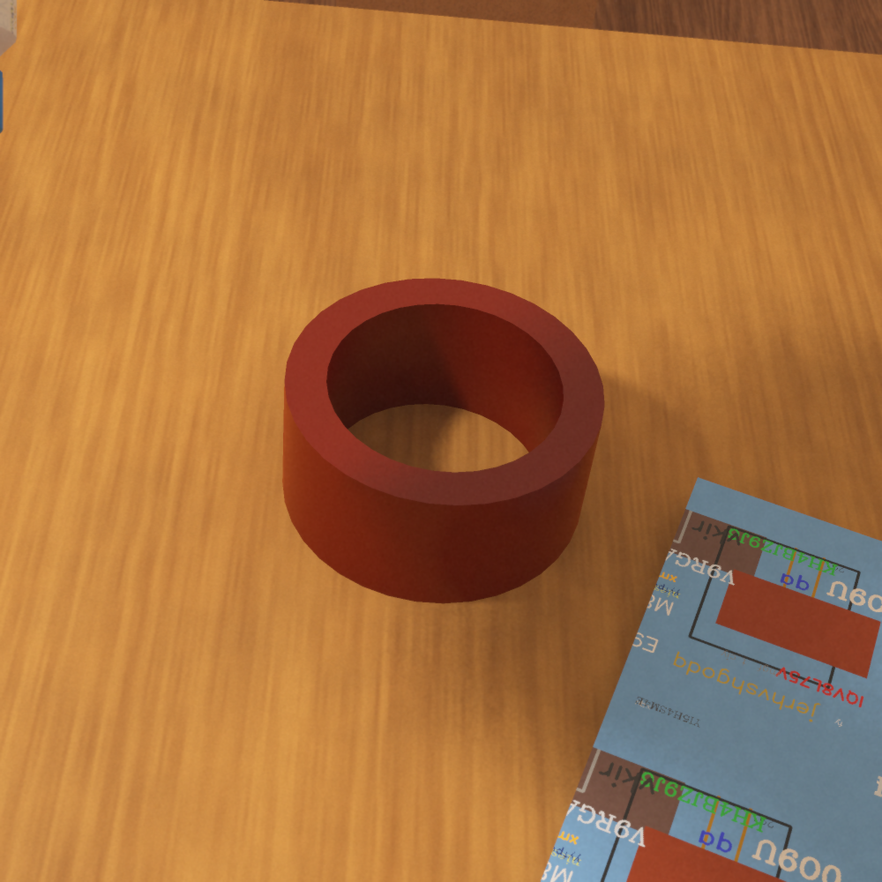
I'm checking: the spot at pixel (x=613, y=757) further than 90 centimetres from the camera?
No.
the depth at the spot at pixel (x=850, y=647) (cm)? Just the number.
47.2
distance from the spot at pixel (x=850, y=647) to the spot at pixel (x=60, y=618) (cm)? Just the number.
24.4
